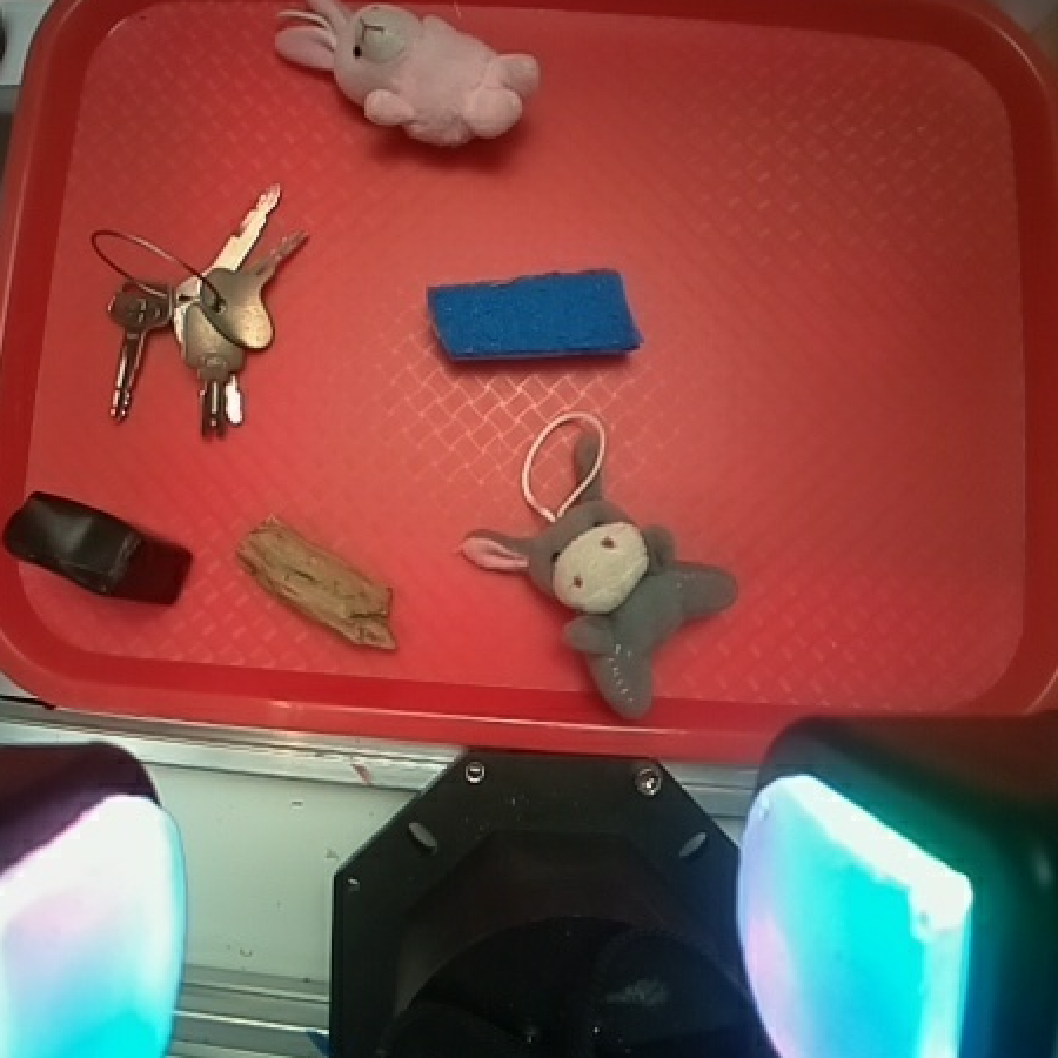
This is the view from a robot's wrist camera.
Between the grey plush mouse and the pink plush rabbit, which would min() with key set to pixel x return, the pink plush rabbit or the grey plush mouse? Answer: the pink plush rabbit
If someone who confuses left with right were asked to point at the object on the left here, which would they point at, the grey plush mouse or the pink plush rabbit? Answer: the grey plush mouse
